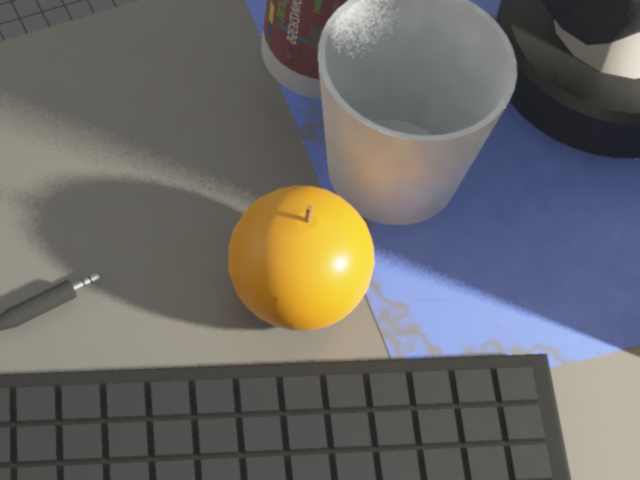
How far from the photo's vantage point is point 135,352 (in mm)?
826

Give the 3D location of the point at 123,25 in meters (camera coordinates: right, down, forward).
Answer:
(-0.098, -0.107, 0.928)

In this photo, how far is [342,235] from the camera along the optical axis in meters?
0.803

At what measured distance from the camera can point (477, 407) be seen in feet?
2.660

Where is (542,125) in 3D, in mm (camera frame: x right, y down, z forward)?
(109, -56, 908)

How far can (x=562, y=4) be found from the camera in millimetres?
861

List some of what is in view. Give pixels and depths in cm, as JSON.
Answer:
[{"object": "plug", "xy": [43, 302], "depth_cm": 82.5}]

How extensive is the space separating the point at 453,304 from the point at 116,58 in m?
0.210

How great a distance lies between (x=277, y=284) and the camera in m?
0.798

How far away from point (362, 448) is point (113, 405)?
108 mm

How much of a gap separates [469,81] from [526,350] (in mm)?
128

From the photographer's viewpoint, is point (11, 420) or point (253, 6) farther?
point (253, 6)

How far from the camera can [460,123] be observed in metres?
0.882

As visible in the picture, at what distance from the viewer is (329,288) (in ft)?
2.623

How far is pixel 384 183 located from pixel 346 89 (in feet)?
0.194

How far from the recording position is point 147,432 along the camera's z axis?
2.586ft

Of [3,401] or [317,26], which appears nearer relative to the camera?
[3,401]

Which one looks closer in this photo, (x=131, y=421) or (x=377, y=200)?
(x=131, y=421)
